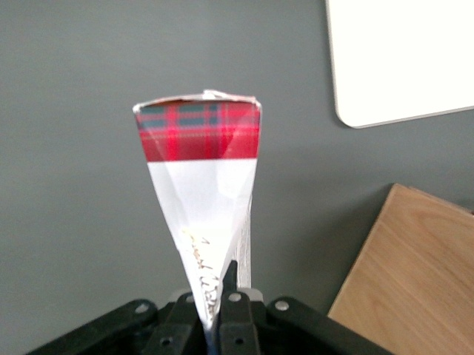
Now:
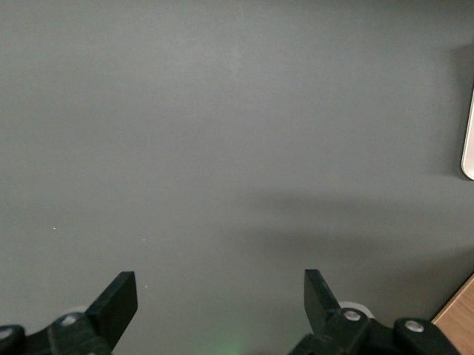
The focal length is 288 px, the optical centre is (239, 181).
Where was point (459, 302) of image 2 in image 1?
[365, 252]
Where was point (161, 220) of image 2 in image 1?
[45, 231]
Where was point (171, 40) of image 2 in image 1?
out of view
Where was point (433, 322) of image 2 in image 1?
[347, 277]
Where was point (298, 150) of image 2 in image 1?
hidden
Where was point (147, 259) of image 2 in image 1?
[42, 275]
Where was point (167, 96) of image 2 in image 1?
[11, 93]
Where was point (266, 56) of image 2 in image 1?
[109, 30]
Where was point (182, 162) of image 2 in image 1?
[50, 163]
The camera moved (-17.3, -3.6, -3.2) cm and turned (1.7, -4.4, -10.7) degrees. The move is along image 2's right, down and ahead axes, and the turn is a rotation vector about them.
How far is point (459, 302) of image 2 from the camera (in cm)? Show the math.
Same point in image 1: (365, 252)
Lens distortion: small
Without the rotation = (365, 252) rotated by (-1.7, 4.4, 10.7) degrees = (376, 289)
Shift in x = 376 - 459 = -83 px
Pixels from centre = 376 - 239 = 137 px
Depth = (focal length × move right - pixels from centre × move ahead) / shift = (288 × (-17.3) - 137 × (-3.2)) / (-83) = (-4982.4 - (-438.4)) / (-83) = -4544 / (-83) = 54.7 cm
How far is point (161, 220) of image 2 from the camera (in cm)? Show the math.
Same point in image 1: (45, 231)
Lens distortion: small
Without the rotation = (45, 231) rotated by (-1.7, 4.4, 10.7) degrees = (69, 204)
Shift in x = 69 - 161 = -92 px
Pixels from centre = 69 - 239 = -170 px
Depth = (focal length × move right - pixels from centre × move ahead) / shift = (288 × (-17.3) - (-170) × (-3.2)) / (-92) = (-4982.4 - 544) / (-92) = -5526.4 / (-92) = 60.1 cm
